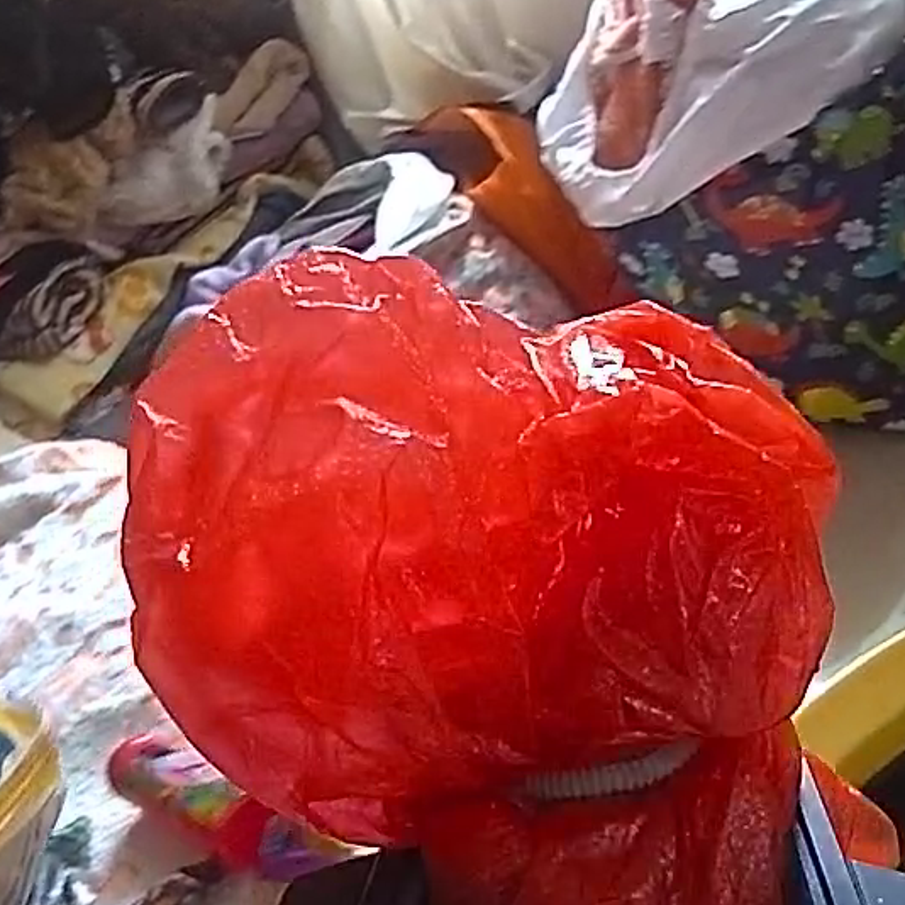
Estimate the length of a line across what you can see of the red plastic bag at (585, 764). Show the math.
Physical size ≈ 5.5 cm
Edges: (225, 771), (799, 761)
Size in the image = sqrt((799 - 225)^2 + (771 - 761)^2) = 574 px
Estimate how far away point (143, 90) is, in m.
1.548
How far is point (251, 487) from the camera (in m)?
0.087
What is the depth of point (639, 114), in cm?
107.5
